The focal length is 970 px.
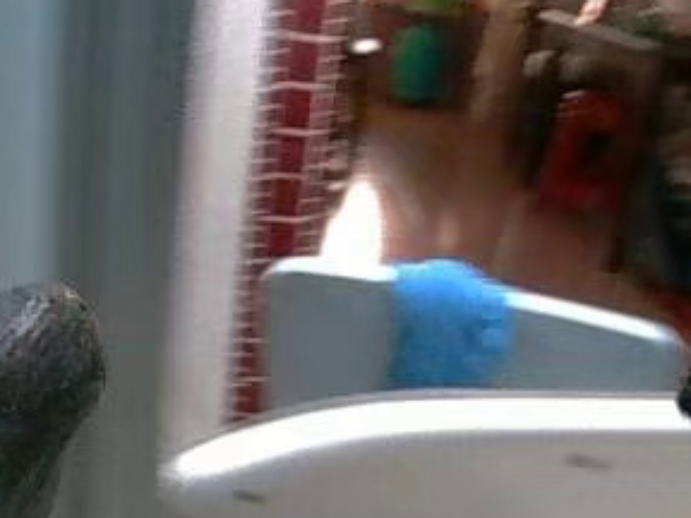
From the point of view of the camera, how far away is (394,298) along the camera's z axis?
87.5 cm

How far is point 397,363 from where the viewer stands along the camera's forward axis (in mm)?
894

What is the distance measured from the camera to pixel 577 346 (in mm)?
855

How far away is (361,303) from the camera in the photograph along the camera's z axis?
0.885 meters

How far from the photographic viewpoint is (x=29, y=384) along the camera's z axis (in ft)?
0.268

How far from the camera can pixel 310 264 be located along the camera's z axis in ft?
2.898

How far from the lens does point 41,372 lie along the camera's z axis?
0.085 metres

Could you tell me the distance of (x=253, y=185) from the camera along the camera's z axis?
3.445 ft

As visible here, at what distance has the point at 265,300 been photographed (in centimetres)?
88.0
